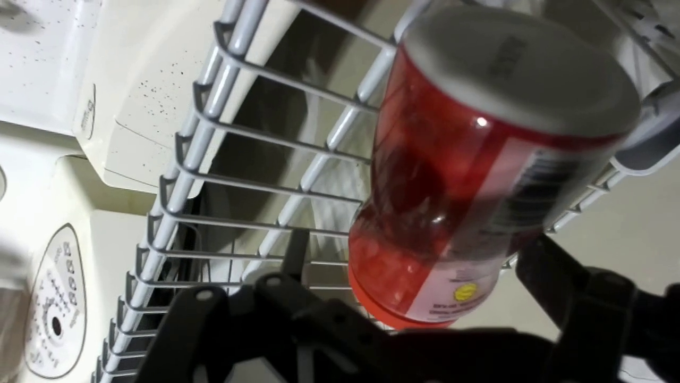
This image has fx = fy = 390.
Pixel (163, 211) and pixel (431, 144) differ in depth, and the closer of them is pixel (431, 144).
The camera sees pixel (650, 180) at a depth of twenty-nine centimetres.
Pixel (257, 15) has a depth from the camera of twelve centimetres.
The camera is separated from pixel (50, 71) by forty centimetres.
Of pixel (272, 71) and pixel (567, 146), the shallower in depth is pixel (567, 146).
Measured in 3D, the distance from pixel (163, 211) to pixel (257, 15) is nine centimetres.
